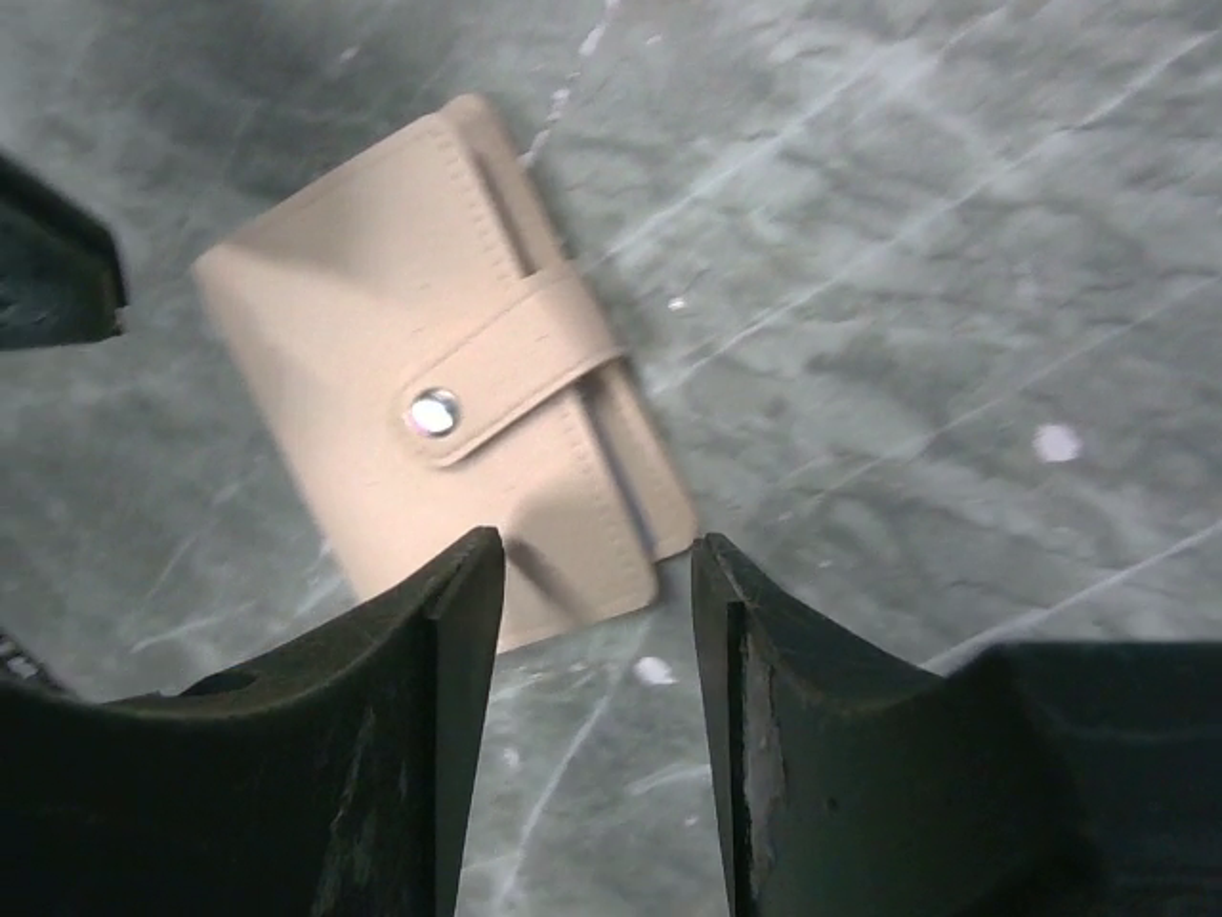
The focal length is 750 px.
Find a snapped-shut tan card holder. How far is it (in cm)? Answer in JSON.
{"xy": [426, 354], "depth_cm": 15.6}
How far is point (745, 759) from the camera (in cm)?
9.6
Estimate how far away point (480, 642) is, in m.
0.136
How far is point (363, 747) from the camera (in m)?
0.076
